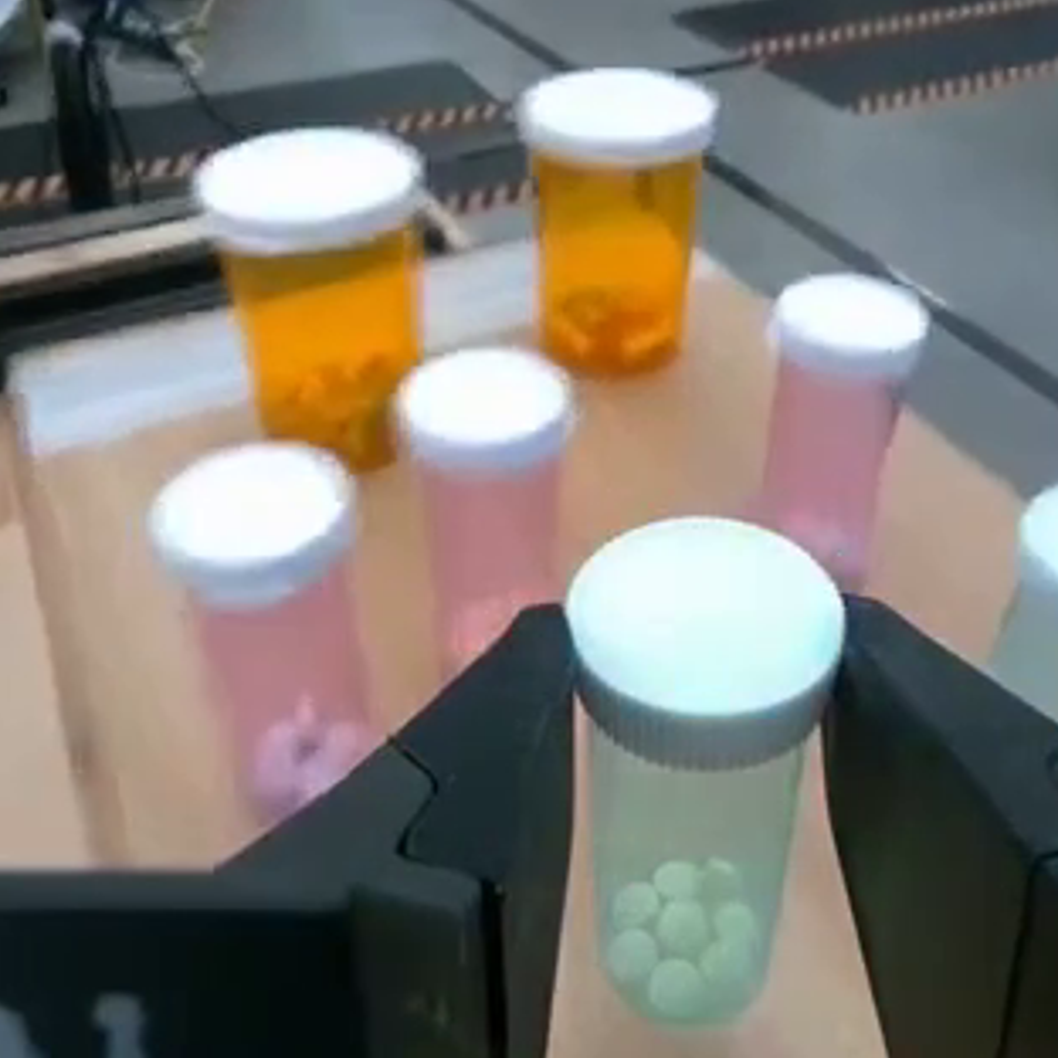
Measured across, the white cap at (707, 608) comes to 24 mm.
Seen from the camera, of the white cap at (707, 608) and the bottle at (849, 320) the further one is the bottle.
